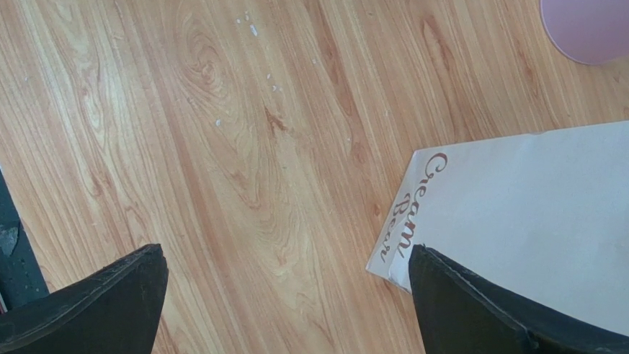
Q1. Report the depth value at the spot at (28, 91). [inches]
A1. 13.0 in.

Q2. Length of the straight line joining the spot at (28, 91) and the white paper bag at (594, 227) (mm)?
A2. 360 mm.

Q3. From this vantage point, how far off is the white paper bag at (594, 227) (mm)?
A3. 195 mm.

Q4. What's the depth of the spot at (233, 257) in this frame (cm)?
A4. 36.2 cm.

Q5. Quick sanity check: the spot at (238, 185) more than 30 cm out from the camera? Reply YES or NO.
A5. YES.

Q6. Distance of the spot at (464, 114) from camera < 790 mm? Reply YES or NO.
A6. YES.

